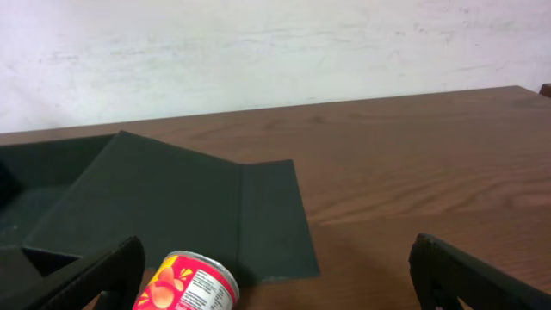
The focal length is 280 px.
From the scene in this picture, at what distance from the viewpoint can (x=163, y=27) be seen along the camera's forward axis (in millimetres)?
528

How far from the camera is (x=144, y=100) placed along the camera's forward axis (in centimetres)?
60.4

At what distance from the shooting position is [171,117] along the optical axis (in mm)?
618

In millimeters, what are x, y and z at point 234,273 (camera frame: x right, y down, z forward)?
(-37, 117, 272)

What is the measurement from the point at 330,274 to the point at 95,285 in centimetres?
23.3

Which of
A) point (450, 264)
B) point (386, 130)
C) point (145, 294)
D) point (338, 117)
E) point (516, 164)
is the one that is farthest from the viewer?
point (338, 117)

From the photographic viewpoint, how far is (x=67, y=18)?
0.516 meters

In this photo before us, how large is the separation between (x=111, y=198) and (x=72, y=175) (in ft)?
0.613

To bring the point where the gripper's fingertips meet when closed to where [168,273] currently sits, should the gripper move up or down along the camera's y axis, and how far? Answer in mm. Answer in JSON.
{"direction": "down", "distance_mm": 51}

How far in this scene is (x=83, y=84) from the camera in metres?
0.582

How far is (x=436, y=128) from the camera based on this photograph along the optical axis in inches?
18.83

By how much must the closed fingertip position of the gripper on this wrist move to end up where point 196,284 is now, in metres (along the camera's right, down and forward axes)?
(-0.053, 0.055, 0.097)

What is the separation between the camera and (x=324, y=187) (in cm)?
37.2

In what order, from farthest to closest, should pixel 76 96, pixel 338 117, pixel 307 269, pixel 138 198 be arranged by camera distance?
pixel 76 96, pixel 338 117, pixel 138 198, pixel 307 269

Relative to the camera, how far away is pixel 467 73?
0.599 metres

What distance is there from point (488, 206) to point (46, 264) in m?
0.449

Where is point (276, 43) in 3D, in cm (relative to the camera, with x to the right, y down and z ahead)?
(0.8, -21.9, 55.3)

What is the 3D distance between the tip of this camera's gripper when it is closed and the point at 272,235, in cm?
22.2

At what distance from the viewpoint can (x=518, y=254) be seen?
26.4 centimetres

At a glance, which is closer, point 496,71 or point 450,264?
point 450,264

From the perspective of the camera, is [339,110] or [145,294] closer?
[145,294]

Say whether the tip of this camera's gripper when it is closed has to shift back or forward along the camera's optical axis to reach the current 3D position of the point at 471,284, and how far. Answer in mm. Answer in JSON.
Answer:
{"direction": "back", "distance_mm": 28}

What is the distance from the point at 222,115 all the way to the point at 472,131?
46.3 centimetres

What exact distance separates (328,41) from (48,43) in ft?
1.796

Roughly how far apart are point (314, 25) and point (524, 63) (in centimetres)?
46.4

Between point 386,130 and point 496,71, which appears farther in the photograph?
point 496,71

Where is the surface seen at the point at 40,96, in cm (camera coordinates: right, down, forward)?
(-49.9, -12.4, 59.2)
